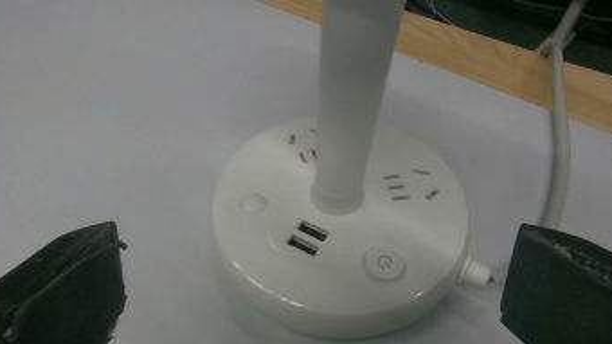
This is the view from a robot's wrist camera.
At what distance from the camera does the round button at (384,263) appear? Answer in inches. 6.2 in
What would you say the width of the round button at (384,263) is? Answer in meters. 0.016 m
